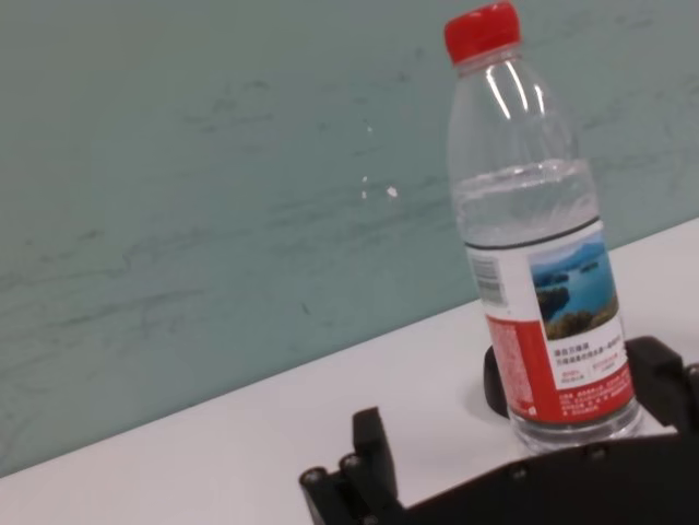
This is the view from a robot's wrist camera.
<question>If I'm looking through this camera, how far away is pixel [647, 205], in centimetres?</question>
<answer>66.7</answer>
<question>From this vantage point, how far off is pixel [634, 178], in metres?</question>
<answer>0.657</answer>
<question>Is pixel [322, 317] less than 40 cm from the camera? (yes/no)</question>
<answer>No.</answer>
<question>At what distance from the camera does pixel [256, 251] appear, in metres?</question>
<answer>0.557</answer>
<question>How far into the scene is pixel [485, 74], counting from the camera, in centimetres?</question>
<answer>29.0</answer>
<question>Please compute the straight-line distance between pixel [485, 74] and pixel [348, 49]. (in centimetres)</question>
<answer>28.9</answer>
